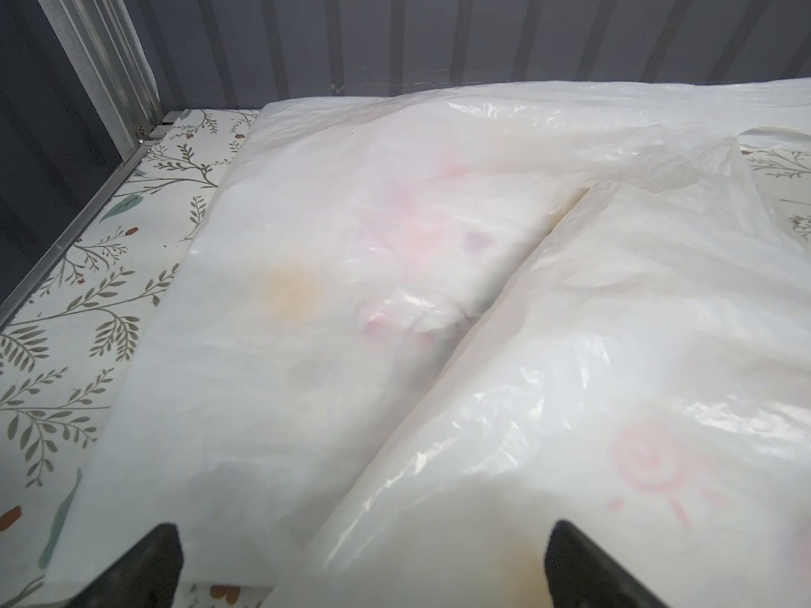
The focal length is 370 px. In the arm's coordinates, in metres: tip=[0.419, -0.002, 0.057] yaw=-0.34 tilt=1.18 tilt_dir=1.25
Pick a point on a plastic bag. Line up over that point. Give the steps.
Plastic bag: at (662, 396)
Going straight down, the gripper lands at: (367, 571)
Offset right in the image ≈ 0.107 m
Offset up in the image ≈ 0.045 m
Image right, in the arm's axes = (cos(yaw), sin(yaw)) = (cos(-0.34), sin(-0.34)) = (0.943, -0.333)
Image up, in the arm's axes = (-sin(yaw), cos(yaw)) = (0.333, 0.943)
Move = offset right · image right + offset up · image up = 0.107 · (0.943, -0.333) + 0.045 · (0.333, 0.943) = (0.116, 0.007) m
Goal = tip + move = (0.419, -0.002) + (0.116, 0.007) = (0.535, 0.005) m
Distance to move = √(0.116² + 0.007²) = 0.116 m
Lined up to begin with (within 0.02 m)? 0.116 ≥ 0.02, so no
